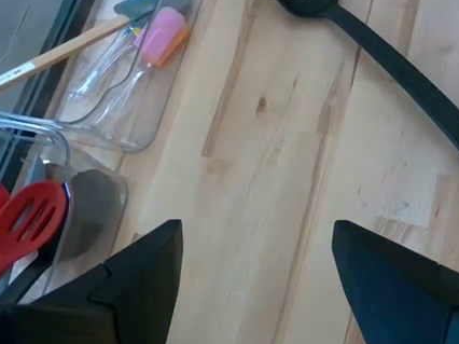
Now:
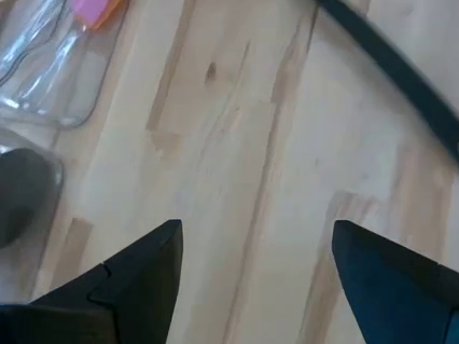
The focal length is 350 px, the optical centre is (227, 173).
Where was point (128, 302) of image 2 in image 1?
on the gripper
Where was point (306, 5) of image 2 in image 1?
[350, 44]
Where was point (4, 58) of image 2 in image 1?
[79, 90]
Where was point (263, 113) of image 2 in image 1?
[309, 143]
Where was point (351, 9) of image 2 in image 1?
[393, 50]
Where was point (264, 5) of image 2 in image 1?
[310, 45]
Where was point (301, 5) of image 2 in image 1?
[345, 44]
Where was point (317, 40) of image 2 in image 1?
[360, 76]
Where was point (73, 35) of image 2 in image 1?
[139, 70]
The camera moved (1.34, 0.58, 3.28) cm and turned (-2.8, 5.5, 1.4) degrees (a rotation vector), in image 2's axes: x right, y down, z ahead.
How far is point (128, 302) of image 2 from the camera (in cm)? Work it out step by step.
In image 1: it moves with the camera, so can't triangulate
Depth by eye ~ 6.4 cm
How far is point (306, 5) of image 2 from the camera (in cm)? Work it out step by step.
In image 1: (350, 44)
Lens distortion: small
Without the rotation = (350, 44) rotated by (2.8, -5.5, -1.4) degrees = (312, 26)
Parallax in y = 26 - 5 = 21 px
Pixels from centre = 26 - 173 = -147 px
Depth = (focal length * move down - pixels from centre * move ahead) / parallax = (350 * 0.58 - (-147) * 3.28) / 21 = (203 - (-482.16)) / 21 = 685.16 / 21 = 32.6 cm
